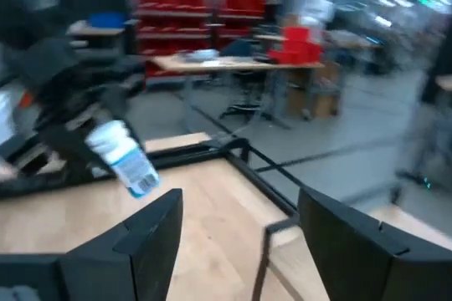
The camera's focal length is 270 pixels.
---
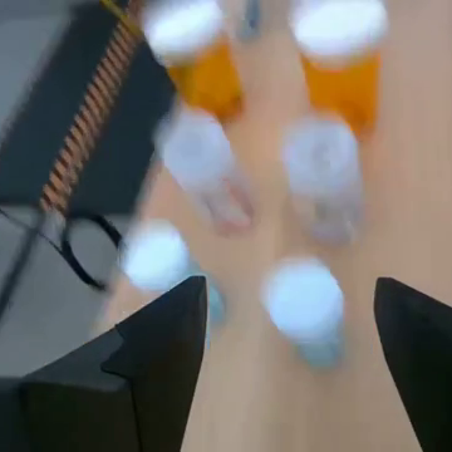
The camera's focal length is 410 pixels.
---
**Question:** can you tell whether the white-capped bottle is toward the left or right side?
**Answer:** right

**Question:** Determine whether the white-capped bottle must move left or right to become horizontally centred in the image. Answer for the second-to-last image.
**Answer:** right

